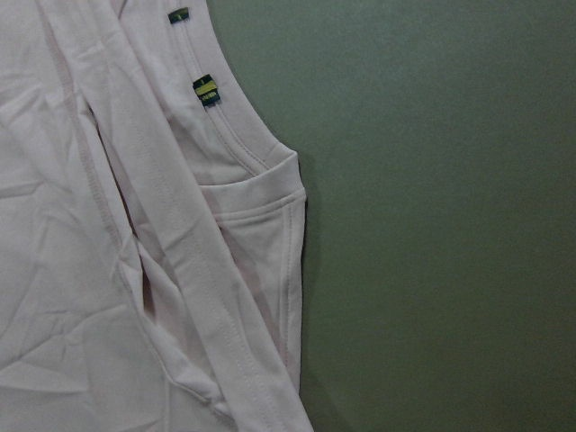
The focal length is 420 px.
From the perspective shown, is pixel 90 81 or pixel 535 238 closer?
pixel 535 238

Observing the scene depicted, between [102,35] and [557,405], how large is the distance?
1.022ft

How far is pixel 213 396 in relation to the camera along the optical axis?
0.731 ft

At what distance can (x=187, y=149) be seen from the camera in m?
0.236

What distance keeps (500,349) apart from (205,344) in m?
0.148

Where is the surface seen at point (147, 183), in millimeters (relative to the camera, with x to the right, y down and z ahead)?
(-81, -18, 238)

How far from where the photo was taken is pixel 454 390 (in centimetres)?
19.8

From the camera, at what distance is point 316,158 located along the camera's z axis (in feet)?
0.722

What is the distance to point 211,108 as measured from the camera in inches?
9.19

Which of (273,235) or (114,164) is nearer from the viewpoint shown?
(273,235)

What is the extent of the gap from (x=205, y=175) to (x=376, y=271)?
106 mm

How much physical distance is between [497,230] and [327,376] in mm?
110

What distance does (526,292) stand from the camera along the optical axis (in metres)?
0.194

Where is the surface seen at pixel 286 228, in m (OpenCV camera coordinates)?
(-0.001, 0.007, 0.219)

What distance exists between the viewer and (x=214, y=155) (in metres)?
0.232

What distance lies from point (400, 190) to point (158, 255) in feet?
0.449

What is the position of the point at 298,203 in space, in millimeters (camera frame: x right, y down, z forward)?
(5, -6, 219)

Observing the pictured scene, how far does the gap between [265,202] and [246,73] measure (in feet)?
0.243

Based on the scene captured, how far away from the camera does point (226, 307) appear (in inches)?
8.81

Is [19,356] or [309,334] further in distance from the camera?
[19,356]

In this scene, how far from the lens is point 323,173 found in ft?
0.718
